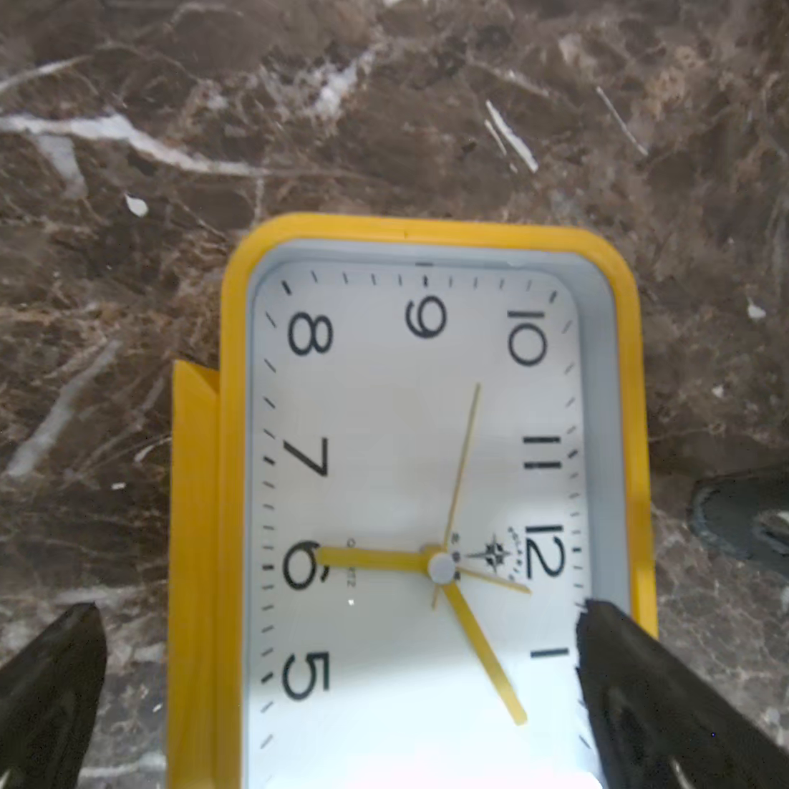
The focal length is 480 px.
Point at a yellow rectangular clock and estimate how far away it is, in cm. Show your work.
Location: (411, 510)
Opposite edges: (172, 501), (649, 501)
Size in the image = 649 - 172 = 477 px
Actual size ≈ 10.9 cm
Distance from the camera = focal length × actual size / size in the image = 480 × 10.9 / 477 = 11.0 cm
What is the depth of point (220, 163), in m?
0.141
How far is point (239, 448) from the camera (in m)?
0.099
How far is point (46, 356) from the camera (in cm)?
12.9
